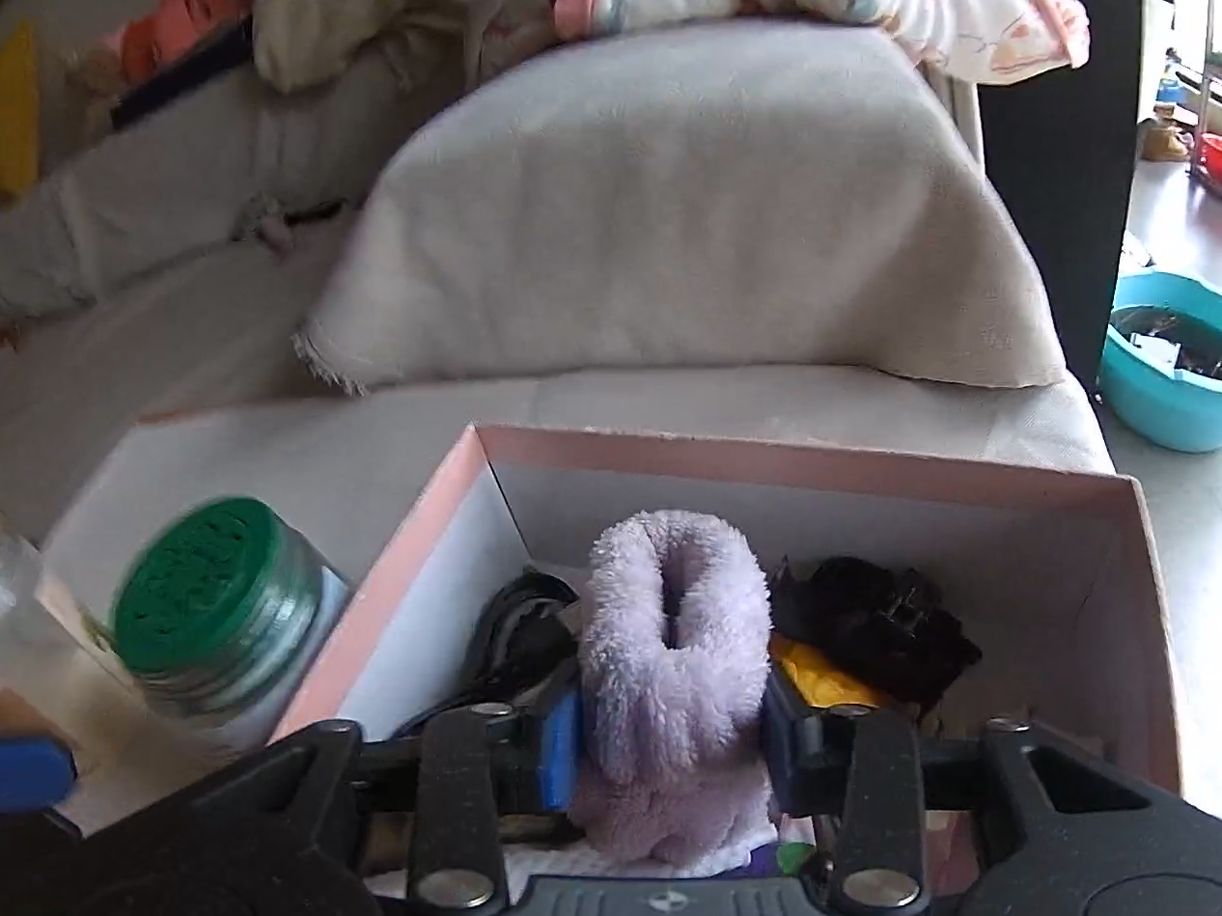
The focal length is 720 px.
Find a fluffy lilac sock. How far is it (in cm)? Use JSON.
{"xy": [671, 781], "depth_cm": 11.3}
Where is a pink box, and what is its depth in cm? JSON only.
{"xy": [1041, 558], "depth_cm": 18.6}
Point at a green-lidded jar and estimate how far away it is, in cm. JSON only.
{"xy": [226, 606], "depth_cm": 15.8}
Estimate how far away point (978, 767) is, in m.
0.08
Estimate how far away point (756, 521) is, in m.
0.21
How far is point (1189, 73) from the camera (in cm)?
193.2
